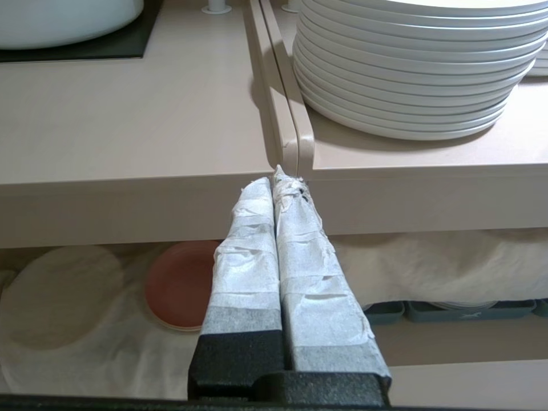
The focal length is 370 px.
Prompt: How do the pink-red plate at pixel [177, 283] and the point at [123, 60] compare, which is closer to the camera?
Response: The point at [123, 60].

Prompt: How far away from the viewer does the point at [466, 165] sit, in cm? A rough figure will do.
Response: 35 centimeters.

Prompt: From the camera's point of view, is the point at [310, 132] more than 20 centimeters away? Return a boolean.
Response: True

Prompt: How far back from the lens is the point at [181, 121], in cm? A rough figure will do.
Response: 38 centimeters.

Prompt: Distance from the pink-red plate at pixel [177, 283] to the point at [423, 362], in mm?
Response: 483 millimeters.

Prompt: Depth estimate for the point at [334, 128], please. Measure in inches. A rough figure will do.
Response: 15 inches.

